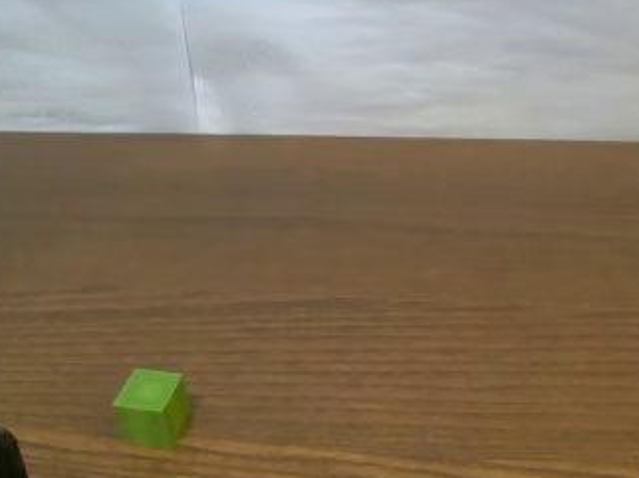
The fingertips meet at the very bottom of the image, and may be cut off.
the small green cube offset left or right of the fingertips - Left 91 mm
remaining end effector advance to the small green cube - 172 mm
